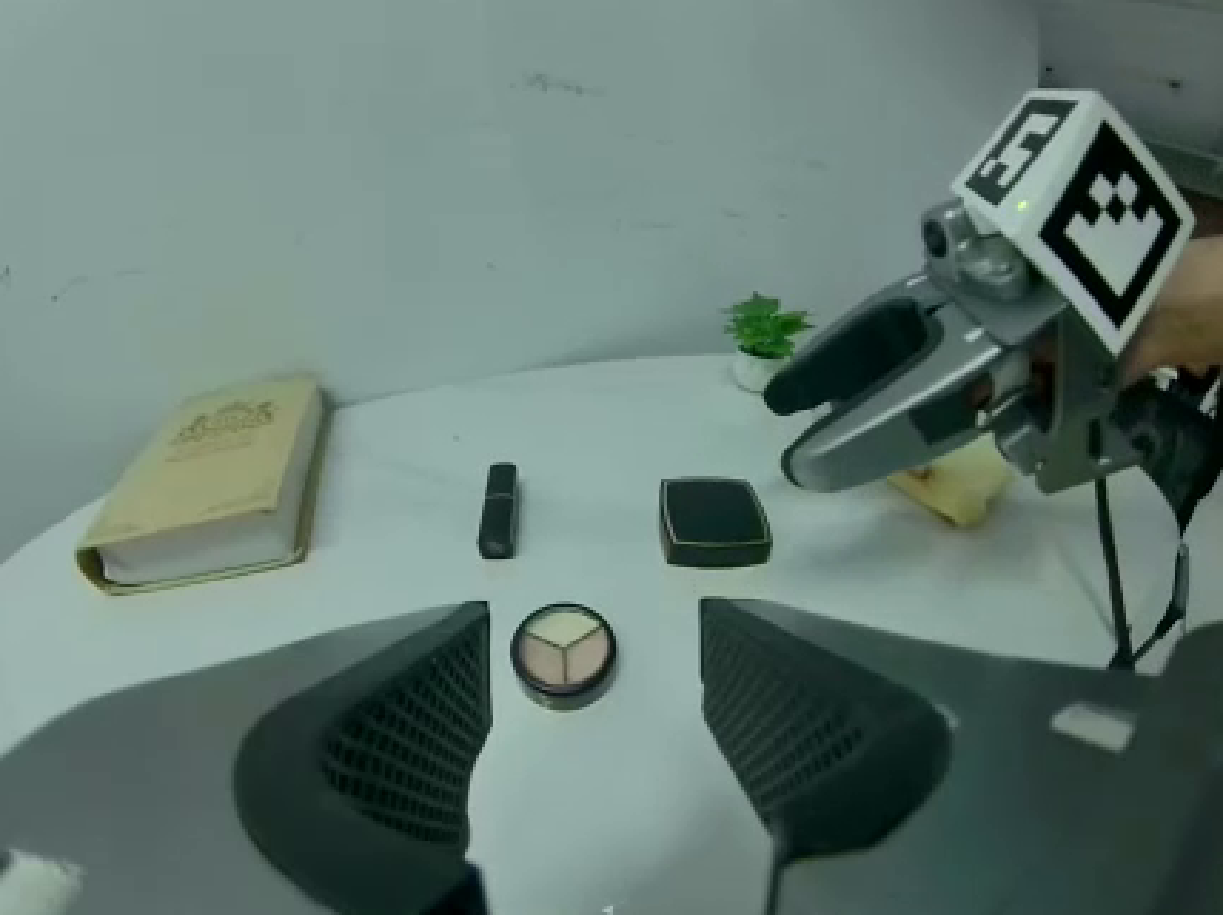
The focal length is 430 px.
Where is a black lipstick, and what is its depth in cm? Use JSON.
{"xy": [500, 508], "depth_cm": 26.5}
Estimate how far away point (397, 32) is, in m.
0.300
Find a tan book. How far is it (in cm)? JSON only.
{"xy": [215, 483], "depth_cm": 22.7}
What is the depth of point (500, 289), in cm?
45.6
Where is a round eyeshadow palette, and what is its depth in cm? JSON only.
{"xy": [565, 657], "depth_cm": 18.1}
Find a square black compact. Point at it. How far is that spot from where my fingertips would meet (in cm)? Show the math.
Where the fingertips would meet: pixel (632, 598), depth ≈ 11.0 cm
Square black compact: pixel (714, 520), depth ≈ 25.9 cm
Forward = object depth - fingertip depth = 25.9 - 11.0 = 14.9 cm
Right of the fingertips ≈ 6.2 cm
Down from the fingertips ≈ 2.1 cm
Straight-line distance = √(forward² + right² + down²) = √(14.9² + 6.2² + 2.1²) = 16.3 cm
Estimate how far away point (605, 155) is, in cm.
44.7
